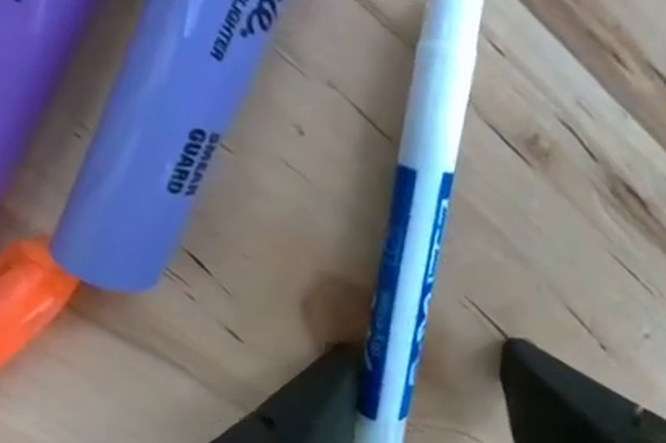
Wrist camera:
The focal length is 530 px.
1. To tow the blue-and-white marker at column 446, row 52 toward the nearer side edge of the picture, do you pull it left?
no
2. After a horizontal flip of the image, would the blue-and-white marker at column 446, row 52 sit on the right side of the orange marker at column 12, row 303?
no
